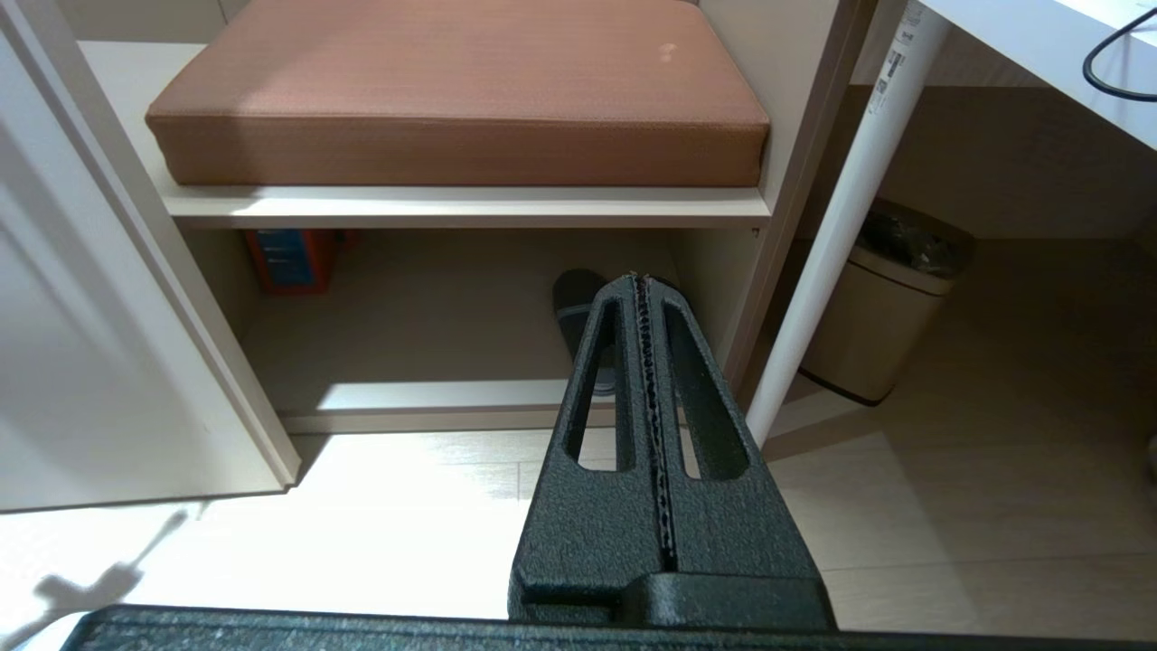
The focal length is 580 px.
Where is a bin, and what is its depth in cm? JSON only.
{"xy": [909, 256], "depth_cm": 83.6}
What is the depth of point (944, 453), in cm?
95.0
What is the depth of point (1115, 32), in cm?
26.0
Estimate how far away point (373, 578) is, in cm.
78.3
